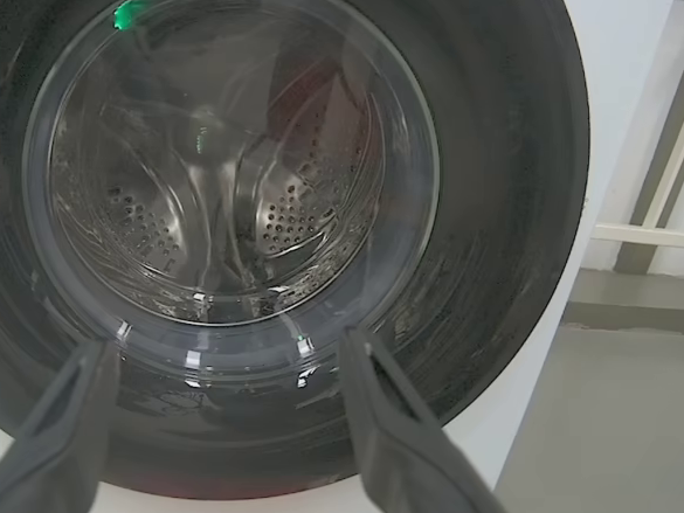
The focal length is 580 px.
### The spot at pixel x=119, y=267 is how far from the camera (meters)? Answer in JSON.
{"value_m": 0.403}

### Camera-to-spot at pixel x=304, y=313 range (meters)? Answer in JSON.
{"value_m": 0.459}

### From this vantage point, how far off is the spot at pixel x=187, y=249 (meters)? Answer in JSON.
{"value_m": 0.421}

### From where this photo was taken, how far away is the spot at pixel x=622, y=209 (meters)? Answer in JSON.
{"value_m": 1.409}

### How far does the spot at pixel x=233, y=292 lie from the point of view of this shot (meters)? Answer in JSON.
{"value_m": 0.445}

### Check whether the distance from the camera to the spot at pixel x=425, y=205 is below 0.26 m. Answer in JSON.
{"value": false}

### The spot at pixel x=233, y=292 and the spot at pixel x=119, y=267: distance (meters)? Answer in JSON.
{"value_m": 0.091}

### camera to the spot at pixel x=149, y=157 distance pls
Use meters. Answer in JSON.
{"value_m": 0.383}

